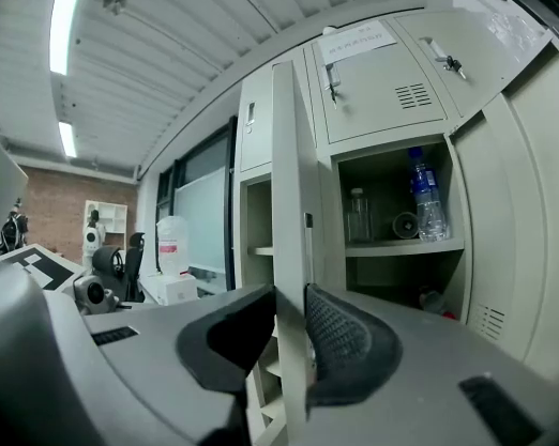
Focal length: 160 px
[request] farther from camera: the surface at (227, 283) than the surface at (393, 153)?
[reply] Yes
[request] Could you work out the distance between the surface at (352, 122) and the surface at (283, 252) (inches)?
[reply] 13.5 inches
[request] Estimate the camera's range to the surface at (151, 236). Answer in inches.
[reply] 121.2 inches
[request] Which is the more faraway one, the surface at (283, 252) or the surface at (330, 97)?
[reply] The surface at (330, 97)
